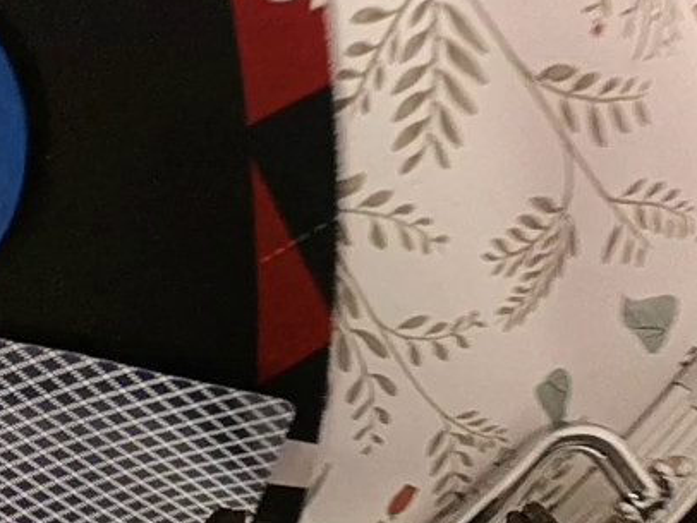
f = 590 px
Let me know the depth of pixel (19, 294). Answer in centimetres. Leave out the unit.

8.6

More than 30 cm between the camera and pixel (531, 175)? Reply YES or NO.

NO

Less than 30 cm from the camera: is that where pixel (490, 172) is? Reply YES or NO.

YES

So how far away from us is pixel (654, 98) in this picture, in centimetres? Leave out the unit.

13.8

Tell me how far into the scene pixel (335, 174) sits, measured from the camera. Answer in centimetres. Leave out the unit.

10.5

